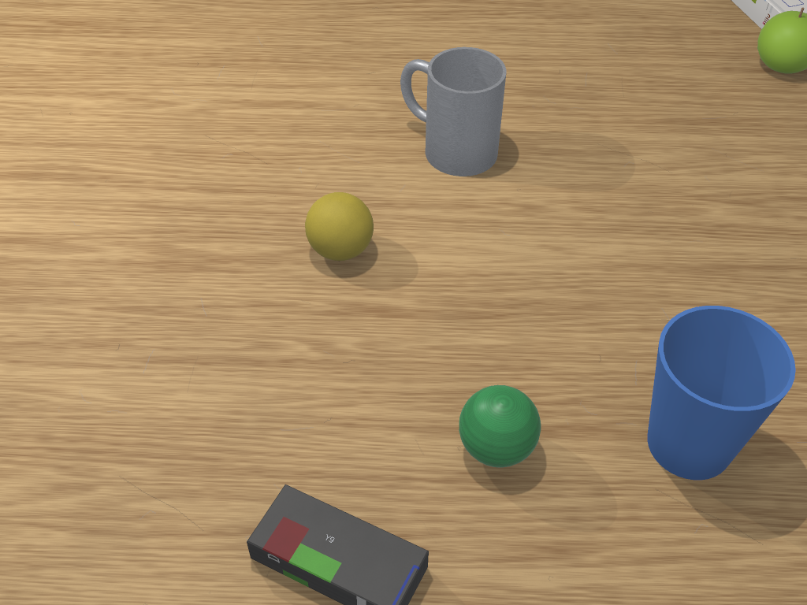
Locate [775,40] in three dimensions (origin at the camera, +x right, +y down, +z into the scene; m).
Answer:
(0.370, -0.261, 0.955)

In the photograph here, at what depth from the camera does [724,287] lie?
79.2 cm

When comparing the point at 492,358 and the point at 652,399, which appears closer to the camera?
the point at 652,399

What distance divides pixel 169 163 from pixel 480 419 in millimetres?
419

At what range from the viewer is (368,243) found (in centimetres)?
79.2

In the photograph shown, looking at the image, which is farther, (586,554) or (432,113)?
(432,113)

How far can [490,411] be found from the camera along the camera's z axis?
2.109ft

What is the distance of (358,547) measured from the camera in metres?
0.609

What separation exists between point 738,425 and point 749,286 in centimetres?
22.4

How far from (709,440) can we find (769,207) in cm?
31.9

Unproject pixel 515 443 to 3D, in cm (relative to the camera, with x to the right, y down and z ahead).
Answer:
(7.4, 9.4, 64.1)

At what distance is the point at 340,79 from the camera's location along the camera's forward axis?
977 mm

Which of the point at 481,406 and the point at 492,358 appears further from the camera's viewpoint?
the point at 492,358

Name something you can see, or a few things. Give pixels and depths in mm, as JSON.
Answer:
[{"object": "box", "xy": [336, 552], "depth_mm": 607}, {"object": "cup", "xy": [719, 373], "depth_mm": 676}]

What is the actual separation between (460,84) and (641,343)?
0.298 metres

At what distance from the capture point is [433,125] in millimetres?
855

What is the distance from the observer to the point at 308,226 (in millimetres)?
781

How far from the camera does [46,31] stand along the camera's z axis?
40.58 inches
